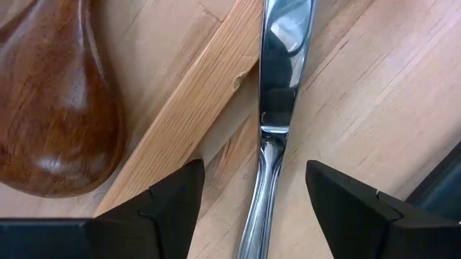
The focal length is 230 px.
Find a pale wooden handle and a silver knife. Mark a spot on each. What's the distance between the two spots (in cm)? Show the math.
Pale wooden handle: pixel (187, 123), depth ≈ 8.9 cm
Silver knife: pixel (277, 108), depth ≈ 8.5 cm
Gap in the image plane ≈ 3.4 cm
Depth gap = 8.9 − 8.5 = 0.4 cm
Straight-line distance = √(gap in the image plane² + depth gap²) = √(3.4² + 0.4²) = 3.4 cm
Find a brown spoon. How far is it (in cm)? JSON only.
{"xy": [54, 101], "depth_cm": 8.2}
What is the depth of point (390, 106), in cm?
10.5
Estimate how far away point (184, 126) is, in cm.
8.9
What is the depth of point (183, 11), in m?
0.087
